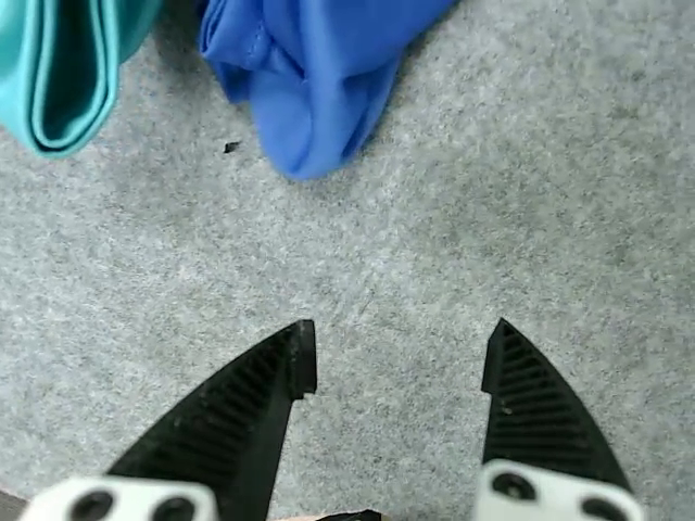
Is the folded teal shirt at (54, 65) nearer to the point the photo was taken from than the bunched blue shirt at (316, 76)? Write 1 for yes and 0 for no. 1
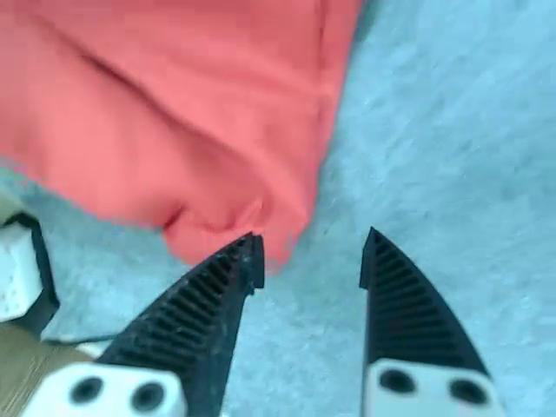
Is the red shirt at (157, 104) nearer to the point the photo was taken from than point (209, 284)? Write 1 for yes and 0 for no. 0
